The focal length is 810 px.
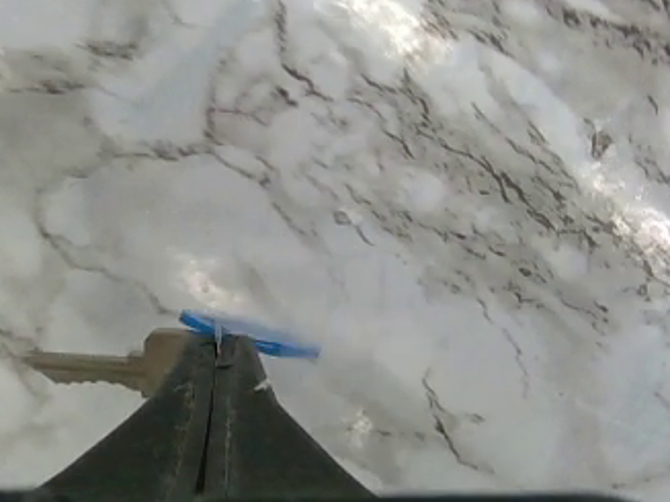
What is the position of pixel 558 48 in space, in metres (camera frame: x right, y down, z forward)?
(0.057, -0.053, 0.215)

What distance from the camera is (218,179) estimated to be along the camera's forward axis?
231 millimetres

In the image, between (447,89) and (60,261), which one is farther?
(60,261)

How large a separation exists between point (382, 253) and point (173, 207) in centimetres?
6.2

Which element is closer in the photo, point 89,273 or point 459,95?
point 459,95

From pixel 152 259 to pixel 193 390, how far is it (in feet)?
0.43

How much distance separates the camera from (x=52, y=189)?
0.24 meters

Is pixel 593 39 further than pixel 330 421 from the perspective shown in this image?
No

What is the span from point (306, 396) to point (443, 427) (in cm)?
3.9

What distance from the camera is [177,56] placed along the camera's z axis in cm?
22.9

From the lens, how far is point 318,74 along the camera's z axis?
224mm

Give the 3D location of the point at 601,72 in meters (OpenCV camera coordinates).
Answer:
(0.068, -0.046, 0.214)

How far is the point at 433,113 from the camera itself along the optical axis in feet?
0.72

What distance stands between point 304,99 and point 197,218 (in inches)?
1.82

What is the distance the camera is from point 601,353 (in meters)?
0.22

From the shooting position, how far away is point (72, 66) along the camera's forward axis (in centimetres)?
23.4

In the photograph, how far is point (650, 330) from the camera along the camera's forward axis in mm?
219

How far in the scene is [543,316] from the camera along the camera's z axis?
22.2 centimetres

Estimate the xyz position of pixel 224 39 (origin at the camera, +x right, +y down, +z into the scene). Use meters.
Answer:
(-0.032, -0.060, 0.227)

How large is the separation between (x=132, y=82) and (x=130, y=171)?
0.03 meters
